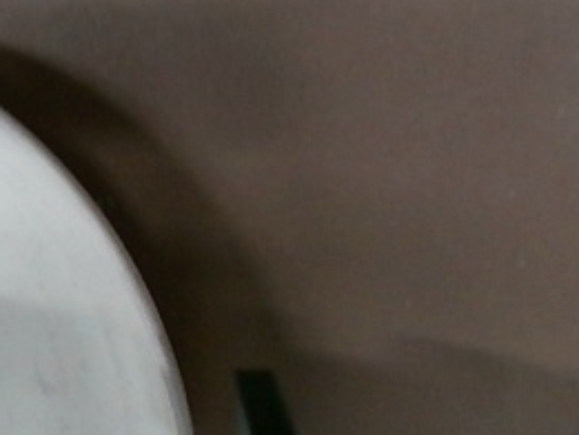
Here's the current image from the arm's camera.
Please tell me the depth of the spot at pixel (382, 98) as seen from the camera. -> The depth is 17.9cm.
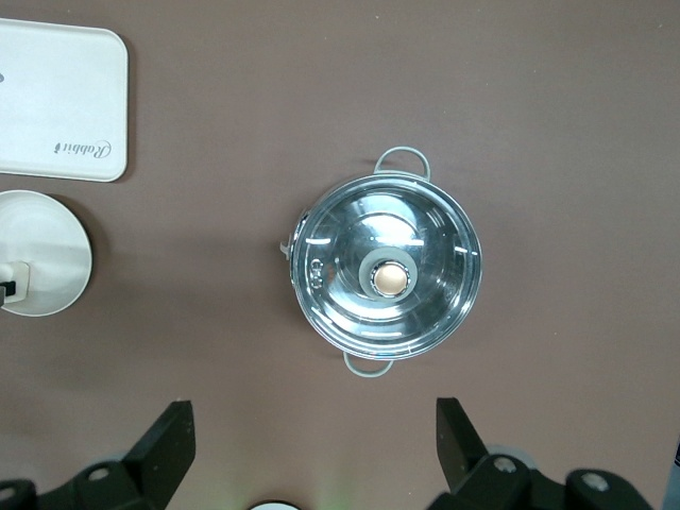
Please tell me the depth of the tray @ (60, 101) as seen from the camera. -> The depth is 61.7cm.
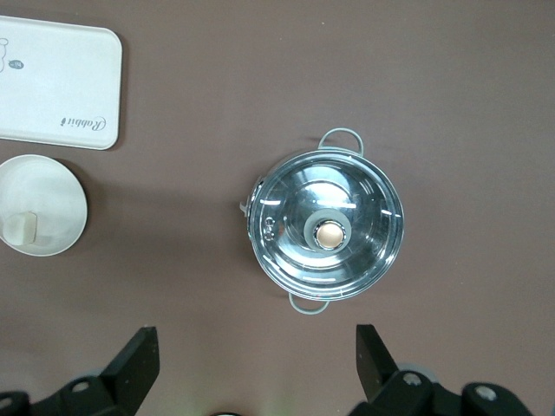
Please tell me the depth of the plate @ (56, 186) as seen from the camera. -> The depth is 65.5cm.
